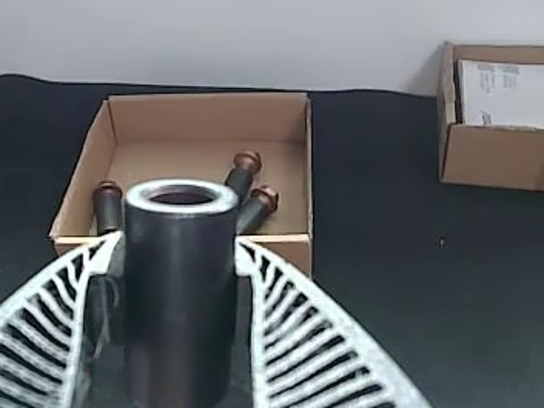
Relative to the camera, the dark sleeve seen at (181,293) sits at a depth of 11.6cm.
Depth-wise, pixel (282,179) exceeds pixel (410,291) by 7.7cm.
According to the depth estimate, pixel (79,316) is 10.8cm from the camera.
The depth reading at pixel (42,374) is 9.6cm.
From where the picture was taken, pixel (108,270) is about 11.9cm away.
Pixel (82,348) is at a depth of 10.2cm.
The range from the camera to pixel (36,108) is 59.7cm.
